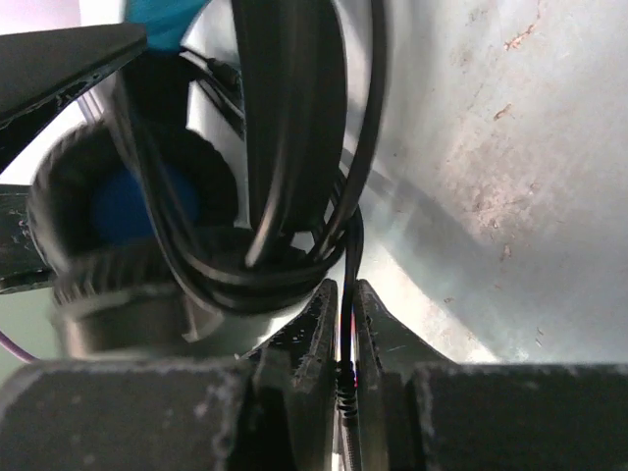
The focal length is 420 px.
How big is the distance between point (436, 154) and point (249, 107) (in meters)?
0.068

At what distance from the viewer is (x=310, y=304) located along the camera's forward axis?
12.3 cm

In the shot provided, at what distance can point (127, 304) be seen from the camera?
0.169m

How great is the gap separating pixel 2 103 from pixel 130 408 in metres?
0.148

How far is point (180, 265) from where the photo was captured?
0.153 m

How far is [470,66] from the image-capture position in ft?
0.380

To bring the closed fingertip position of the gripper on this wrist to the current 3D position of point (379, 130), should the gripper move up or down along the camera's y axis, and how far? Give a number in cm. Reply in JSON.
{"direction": "up", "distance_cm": 5.4}

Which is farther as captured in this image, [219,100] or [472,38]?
[219,100]

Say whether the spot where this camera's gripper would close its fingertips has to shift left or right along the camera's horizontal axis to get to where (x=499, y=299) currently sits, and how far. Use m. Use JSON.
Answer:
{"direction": "right", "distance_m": 0.046}

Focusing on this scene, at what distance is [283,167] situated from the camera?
0.462 ft

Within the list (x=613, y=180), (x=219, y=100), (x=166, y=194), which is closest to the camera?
(x=613, y=180)

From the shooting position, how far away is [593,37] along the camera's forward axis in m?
0.089

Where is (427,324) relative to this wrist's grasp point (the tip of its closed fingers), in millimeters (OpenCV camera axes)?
(31, 14, 2)

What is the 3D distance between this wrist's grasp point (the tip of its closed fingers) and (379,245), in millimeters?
25

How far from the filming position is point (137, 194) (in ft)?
0.705

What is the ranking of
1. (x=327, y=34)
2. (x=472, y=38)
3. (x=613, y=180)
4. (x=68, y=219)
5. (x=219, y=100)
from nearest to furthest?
(x=613, y=180)
(x=472, y=38)
(x=327, y=34)
(x=68, y=219)
(x=219, y=100)

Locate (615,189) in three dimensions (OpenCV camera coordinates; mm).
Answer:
(70, -11, 92)

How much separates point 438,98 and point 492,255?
0.166 feet

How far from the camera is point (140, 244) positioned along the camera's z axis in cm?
18.1

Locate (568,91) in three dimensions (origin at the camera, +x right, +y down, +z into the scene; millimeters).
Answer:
(61, -34, 96)

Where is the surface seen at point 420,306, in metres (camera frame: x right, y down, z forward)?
(0.039, 0.026, 0.152)

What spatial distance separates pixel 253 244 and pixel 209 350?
0.176 feet

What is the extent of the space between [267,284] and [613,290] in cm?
10.0

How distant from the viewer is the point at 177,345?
0.554 ft

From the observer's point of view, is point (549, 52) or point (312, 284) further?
point (312, 284)

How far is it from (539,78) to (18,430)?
117 mm
